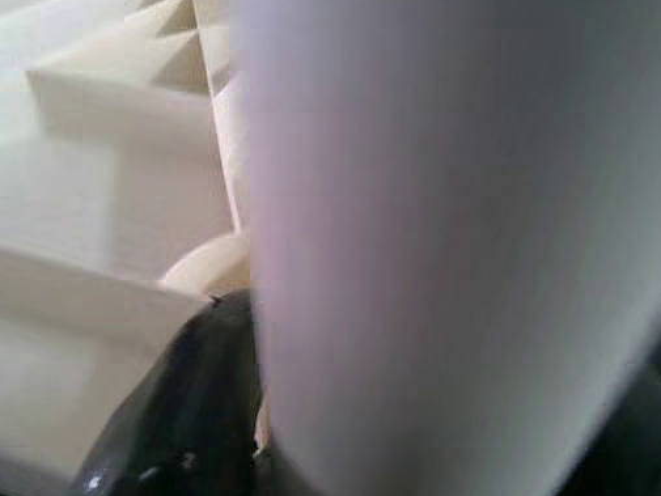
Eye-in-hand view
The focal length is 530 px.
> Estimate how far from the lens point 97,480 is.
roughly 5.8 cm
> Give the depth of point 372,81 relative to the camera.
roughly 4.7 cm
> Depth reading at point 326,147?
roughly 5.2 cm
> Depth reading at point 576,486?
roughly 5.9 cm
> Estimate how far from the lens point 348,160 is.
roughly 5.1 cm
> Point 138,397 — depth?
roughly 6.5 cm
